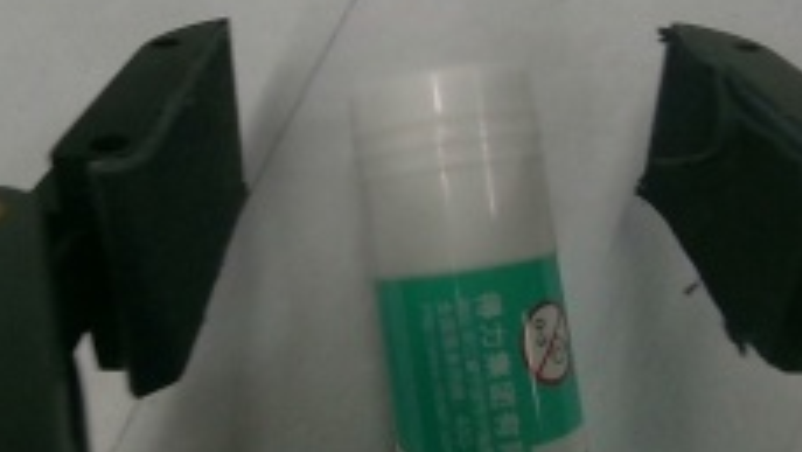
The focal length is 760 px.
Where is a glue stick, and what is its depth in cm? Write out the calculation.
Pixel: (478, 310)
Edge pixels: (382, 338), (566, 311)
Span in the image = sqrt((566 - 382)^2 + (338 - 311)^2) = 186 px
Real span: about 2.3 cm
Depth = focal length * real span / span in the image = 760 * 2.3 / 186 = 9.4 cm
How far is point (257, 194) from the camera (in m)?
0.118
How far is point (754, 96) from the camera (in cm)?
8.6
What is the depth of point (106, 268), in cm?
7.8
